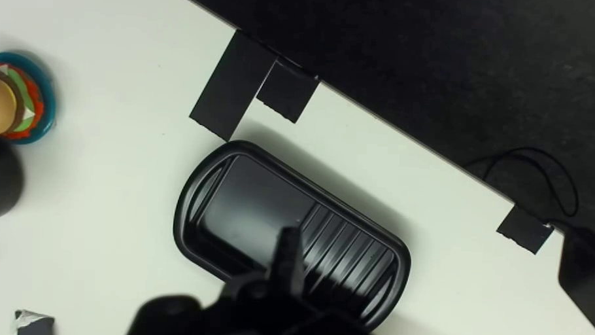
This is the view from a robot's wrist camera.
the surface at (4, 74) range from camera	520 millimeters.
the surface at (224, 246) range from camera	559 millimeters.
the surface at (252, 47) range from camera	504 millimeters.
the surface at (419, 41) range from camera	1239 millimeters.
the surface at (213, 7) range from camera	1321 millimeters.
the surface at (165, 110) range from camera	536 millimeters.
